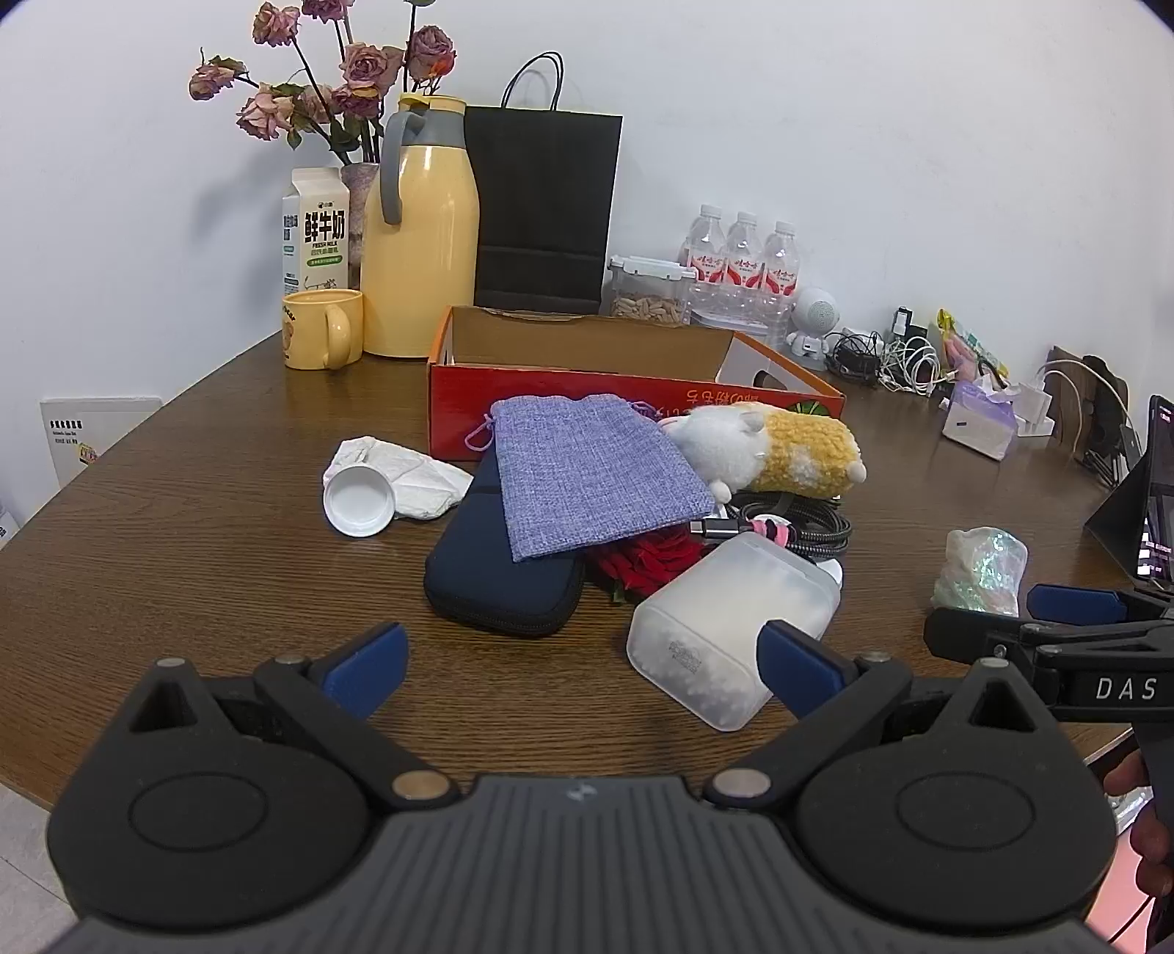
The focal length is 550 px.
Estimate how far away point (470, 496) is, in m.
0.285
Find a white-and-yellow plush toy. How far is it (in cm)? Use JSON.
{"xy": [748, 445], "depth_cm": 29.5}
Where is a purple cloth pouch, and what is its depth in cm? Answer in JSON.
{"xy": [588, 472], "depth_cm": 29.1}
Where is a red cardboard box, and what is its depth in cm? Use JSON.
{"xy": [483, 372], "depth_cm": 34.8}
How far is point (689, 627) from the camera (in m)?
0.209
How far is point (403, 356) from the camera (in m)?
0.586
